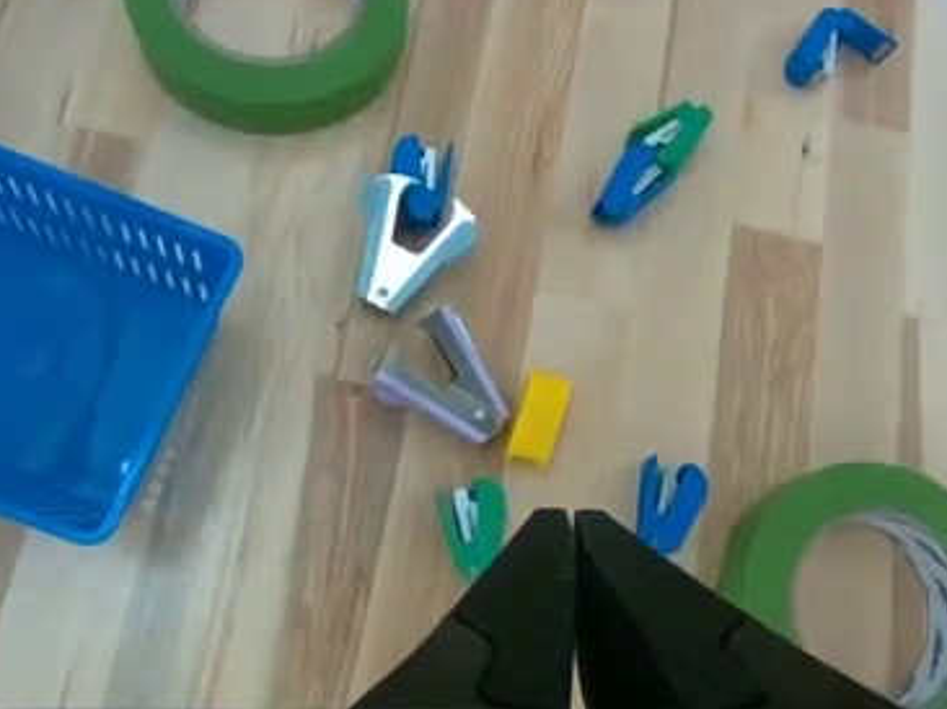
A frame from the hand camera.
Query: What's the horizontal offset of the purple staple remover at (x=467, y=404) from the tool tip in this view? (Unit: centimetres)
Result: 2.3 left
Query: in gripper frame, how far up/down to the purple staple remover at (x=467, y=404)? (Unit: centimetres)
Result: 6.2 down
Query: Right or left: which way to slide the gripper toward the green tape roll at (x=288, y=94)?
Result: left
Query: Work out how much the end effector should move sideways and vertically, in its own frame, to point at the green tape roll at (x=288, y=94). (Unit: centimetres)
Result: 9.8 left, 5.6 up
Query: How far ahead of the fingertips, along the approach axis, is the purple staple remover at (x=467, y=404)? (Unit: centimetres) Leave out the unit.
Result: 21.9
